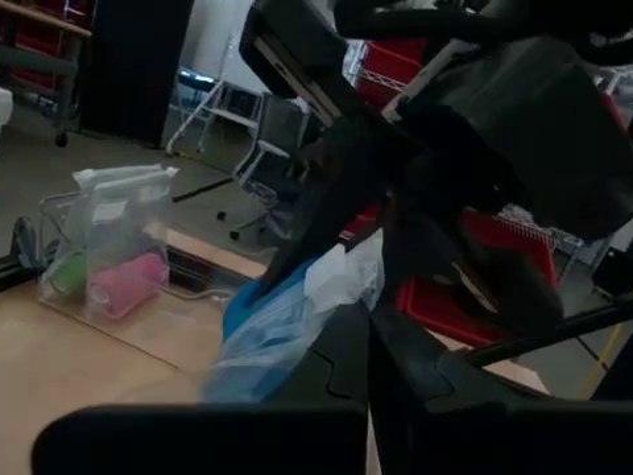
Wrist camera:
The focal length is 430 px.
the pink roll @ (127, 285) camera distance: 48 cm
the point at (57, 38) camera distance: 349 cm
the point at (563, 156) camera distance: 12 cm
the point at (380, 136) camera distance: 17 cm
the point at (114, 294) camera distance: 46 cm
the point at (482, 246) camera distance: 19 cm
